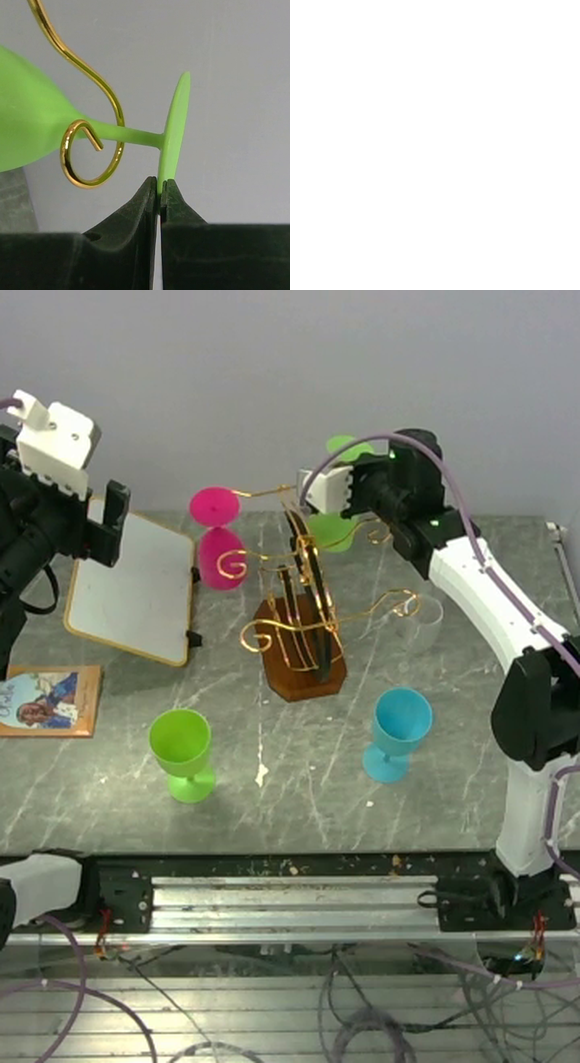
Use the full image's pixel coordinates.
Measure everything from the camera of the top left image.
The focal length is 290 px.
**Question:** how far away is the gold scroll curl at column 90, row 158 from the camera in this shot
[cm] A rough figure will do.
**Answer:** 42 cm

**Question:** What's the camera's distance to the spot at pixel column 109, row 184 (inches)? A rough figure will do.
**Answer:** 17 in

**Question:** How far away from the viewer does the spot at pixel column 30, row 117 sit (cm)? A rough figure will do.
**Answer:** 15 cm

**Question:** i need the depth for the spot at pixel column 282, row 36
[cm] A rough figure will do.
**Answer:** 26 cm

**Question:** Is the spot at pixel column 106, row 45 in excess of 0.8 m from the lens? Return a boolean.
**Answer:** false

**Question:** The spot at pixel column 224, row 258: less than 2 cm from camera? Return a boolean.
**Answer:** false

